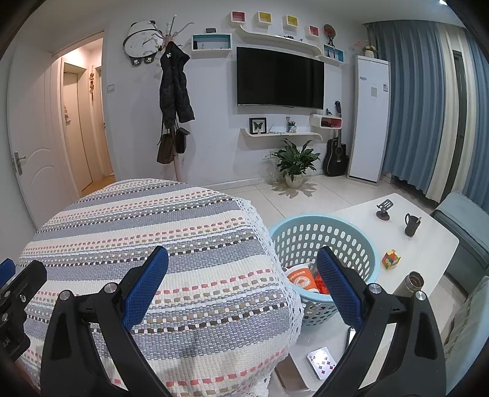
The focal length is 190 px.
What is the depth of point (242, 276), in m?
0.240
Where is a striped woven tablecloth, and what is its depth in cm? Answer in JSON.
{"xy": [153, 229], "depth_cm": 31.5}
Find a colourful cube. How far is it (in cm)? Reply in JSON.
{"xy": [391, 260], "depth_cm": 55.1}
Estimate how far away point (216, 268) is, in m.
0.253
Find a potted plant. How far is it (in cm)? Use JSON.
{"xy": [295, 162], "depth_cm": 187.0}
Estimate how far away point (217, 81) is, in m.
1.583
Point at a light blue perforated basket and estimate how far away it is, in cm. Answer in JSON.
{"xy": [324, 235], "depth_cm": 49.4}
